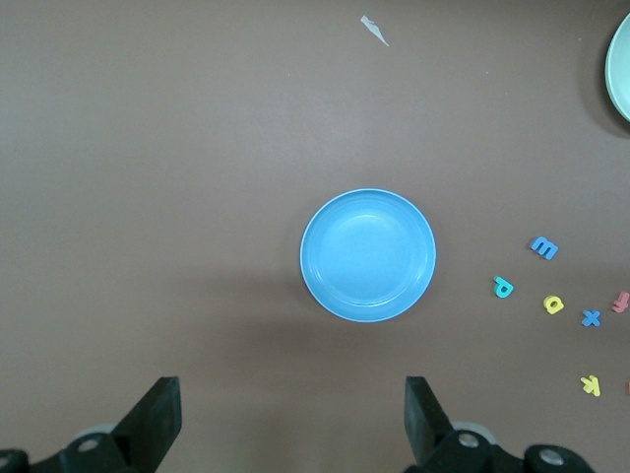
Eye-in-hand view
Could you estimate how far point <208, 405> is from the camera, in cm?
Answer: 60.7 cm
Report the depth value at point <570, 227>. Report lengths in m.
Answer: 0.580 m
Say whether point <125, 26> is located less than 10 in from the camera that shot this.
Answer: no
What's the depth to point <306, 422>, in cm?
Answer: 61.1 cm
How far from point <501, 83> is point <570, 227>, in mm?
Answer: 242 mm
